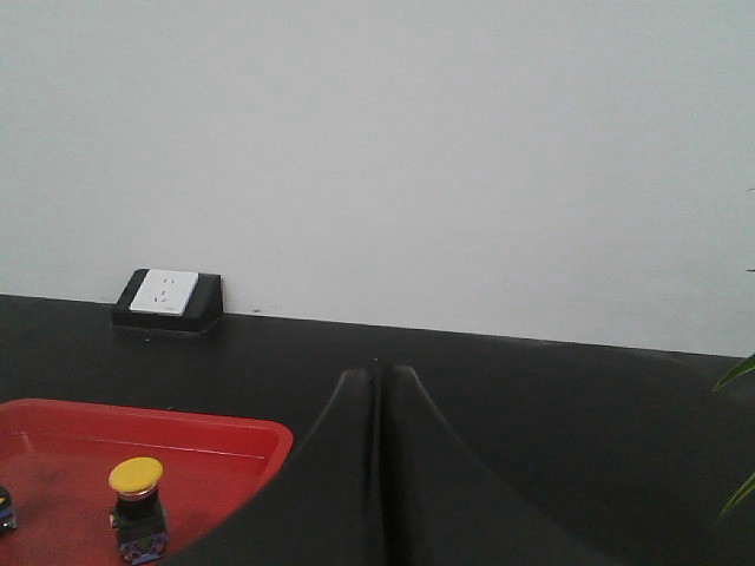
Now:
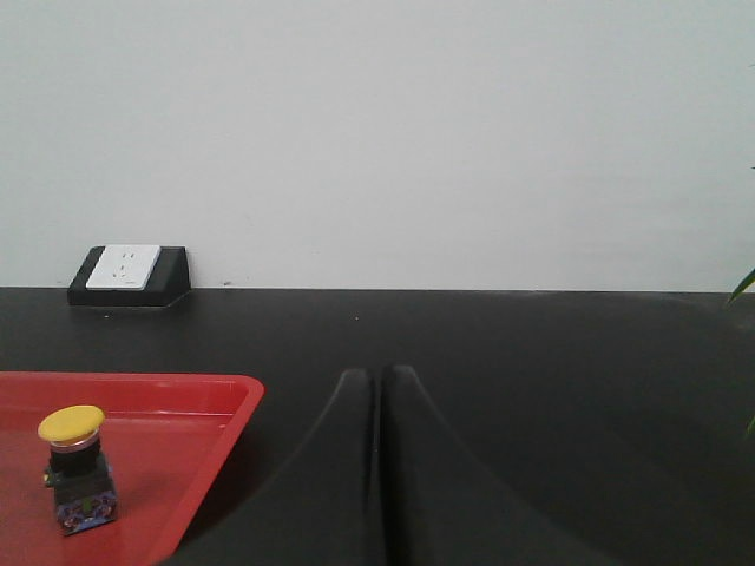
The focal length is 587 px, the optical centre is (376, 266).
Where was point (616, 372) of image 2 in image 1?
[610, 438]
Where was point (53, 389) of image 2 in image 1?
[108, 421]
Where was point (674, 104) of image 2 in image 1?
[686, 181]
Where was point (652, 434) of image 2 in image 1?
[636, 507]
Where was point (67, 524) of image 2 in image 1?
[127, 558]
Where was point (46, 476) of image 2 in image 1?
[112, 517]
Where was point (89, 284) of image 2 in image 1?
[132, 307]
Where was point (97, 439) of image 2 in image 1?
[156, 489]
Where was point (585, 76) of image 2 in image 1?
[604, 149]
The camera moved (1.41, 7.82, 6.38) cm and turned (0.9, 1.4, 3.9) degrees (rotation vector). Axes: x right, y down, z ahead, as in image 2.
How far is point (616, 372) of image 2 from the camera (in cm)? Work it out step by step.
In image 1: (610, 438)
Lens distortion: small
Corrected for the turn = (610, 438) rotated by (-0.9, -1.4, -3.9) degrees = (606, 431)
Shift in y = 431 - 372 = 59 px
Pixels from centre = 431 - 266 = 165 px
Depth = (focal length * move down - pixels from centre * move ahead) / shift = (587 * 7.82 - 165 * 6.38) / 59 = (4590.34 - 1052.7) / 59 = 3537.64 / 59 = 60.0 cm
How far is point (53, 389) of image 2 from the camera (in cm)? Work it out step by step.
In image 1: (108, 421)
Lens distortion: small
Corrected for the turn = (108, 421) rotated by (-0.9, -1.4, -3.9) degrees = (101, 451)
Shift in y = 451 - 389 = 62 px
Pixels from centre = 451 - 266 = 185 px
Depth = (focal length * move down - pixels from centre * move ahead) / shift = (587 * 7.82 - 185 * 6.38) / 62 = (4590.34 - 1180.3) / 62 = 3410.04 / 62 = 55.0 cm
